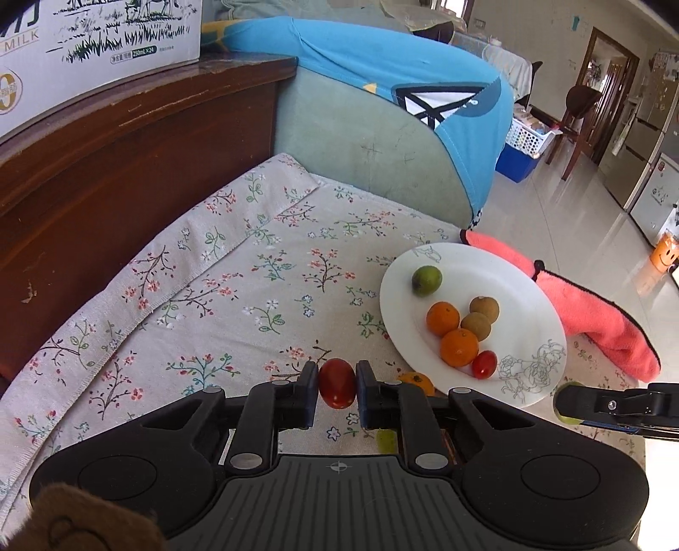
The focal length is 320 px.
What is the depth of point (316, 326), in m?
0.265
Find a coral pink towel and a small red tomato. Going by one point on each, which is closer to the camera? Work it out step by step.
Coral pink towel: pixel (585, 313), depth ≈ 29.0 cm
Small red tomato: pixel (335, 375), depth ≈ 14.1 cm
Compare the depths: 14.1 < 29.0
Closer: small red tomato
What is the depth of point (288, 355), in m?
0.242
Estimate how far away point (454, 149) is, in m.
0.358
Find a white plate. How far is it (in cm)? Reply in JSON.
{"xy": [526, 339], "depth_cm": 28.3}
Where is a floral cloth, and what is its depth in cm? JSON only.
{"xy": [265, 280], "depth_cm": 29.5}
